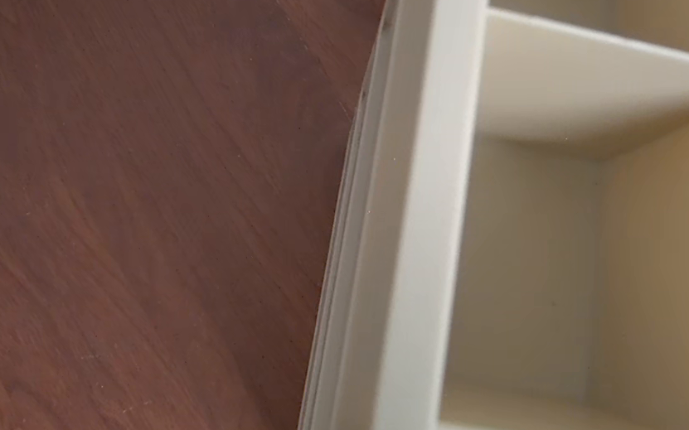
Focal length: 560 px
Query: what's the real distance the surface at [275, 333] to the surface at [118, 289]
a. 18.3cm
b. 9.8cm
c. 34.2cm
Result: b. 9.8cm
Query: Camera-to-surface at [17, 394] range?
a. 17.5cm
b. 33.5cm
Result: b. 33.5cm
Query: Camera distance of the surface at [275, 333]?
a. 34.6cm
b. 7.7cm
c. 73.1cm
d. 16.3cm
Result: a. 34.6cm
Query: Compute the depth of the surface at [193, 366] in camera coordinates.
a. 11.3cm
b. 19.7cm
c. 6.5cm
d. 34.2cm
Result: d. 34.2cm
